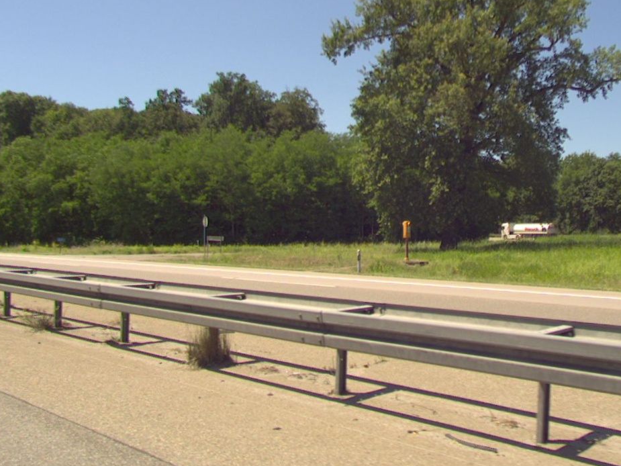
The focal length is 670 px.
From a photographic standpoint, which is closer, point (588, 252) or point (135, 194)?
point (588, 252)

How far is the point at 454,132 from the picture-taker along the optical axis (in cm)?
4266

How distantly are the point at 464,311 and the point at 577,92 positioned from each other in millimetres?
33759

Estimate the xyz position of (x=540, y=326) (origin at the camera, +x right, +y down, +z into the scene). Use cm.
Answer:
(392, 156, 1105)

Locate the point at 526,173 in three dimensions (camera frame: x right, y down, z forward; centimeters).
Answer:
(1347, -357, 4025)

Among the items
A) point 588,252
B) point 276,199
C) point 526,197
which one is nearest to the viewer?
point 588,252

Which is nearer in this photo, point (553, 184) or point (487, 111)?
point (487, 111)

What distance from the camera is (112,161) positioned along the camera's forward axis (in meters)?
82.0

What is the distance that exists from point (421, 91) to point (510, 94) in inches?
207

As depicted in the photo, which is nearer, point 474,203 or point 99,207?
point 474,203

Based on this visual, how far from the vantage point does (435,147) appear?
4017cm

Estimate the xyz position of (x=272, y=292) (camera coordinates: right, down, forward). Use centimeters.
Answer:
(-95, 156, 1842)

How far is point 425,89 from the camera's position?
39464 mm

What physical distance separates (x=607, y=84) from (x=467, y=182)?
11.2 m

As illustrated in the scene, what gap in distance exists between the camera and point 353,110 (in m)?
45.2

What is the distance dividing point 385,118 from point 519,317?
30873mm

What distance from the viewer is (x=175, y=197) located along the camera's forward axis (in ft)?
269

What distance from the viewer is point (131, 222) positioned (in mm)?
82662

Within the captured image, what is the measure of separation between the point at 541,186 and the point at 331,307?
1377 inches

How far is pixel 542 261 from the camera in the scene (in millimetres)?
31879

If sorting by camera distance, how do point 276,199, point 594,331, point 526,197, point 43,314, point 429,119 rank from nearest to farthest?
point 594,331 → point 43,314 → point 429,119 → point 526,197 → point 276,199

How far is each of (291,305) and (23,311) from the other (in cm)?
495

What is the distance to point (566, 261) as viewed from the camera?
3048 cm
